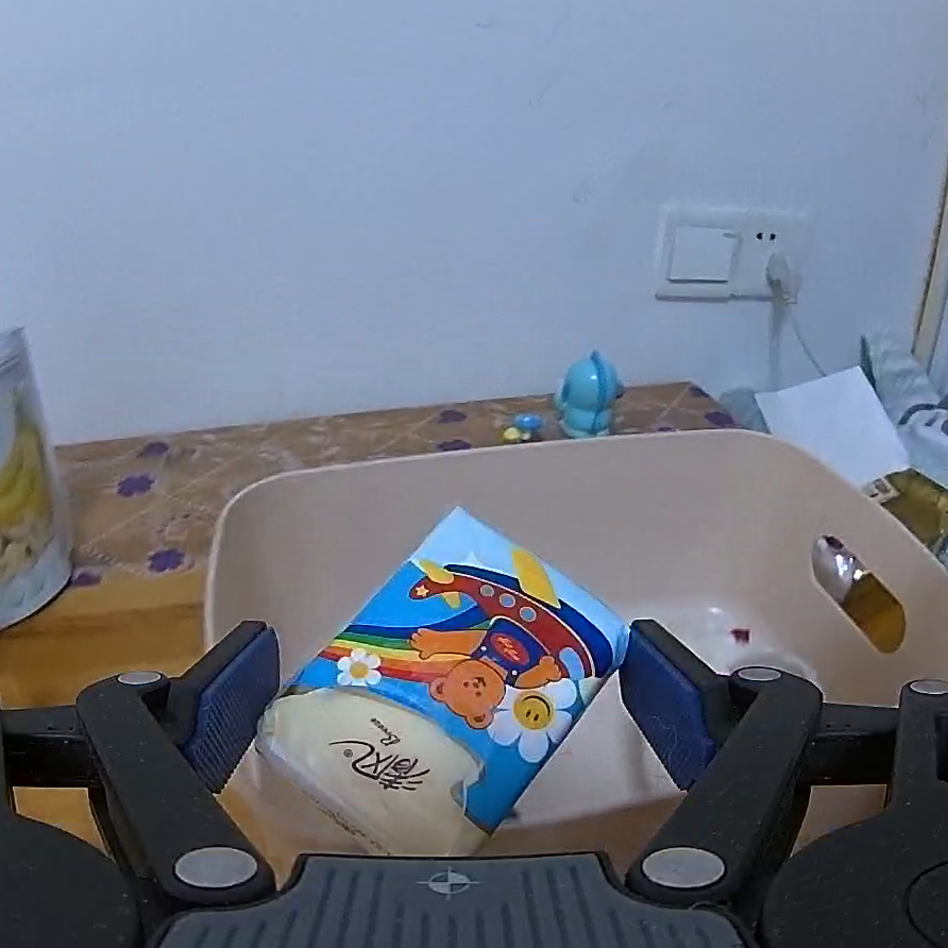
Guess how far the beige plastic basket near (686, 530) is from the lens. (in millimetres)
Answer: I'd say 414 mm.
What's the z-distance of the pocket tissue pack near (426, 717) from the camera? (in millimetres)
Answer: Roughly 120 mm from the viewpoint.
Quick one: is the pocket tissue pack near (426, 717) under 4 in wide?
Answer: Yes.
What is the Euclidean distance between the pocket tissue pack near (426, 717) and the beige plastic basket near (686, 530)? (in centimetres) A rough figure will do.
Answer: About 32 cm, straight-line.
